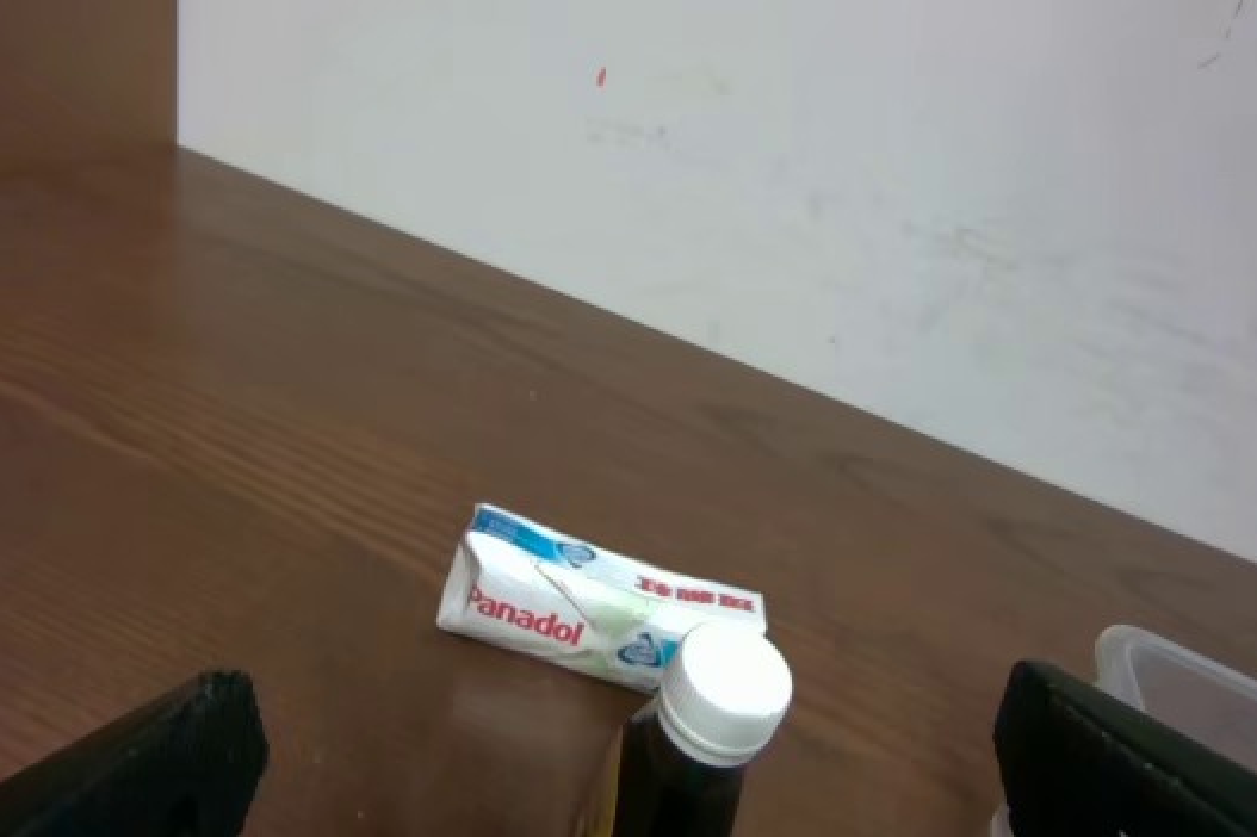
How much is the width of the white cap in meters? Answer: around 0.028 m
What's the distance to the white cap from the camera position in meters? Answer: around 0.183 m
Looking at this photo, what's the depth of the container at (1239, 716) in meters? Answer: around 0.260 m
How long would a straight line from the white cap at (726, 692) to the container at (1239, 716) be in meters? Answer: around 0.204 m
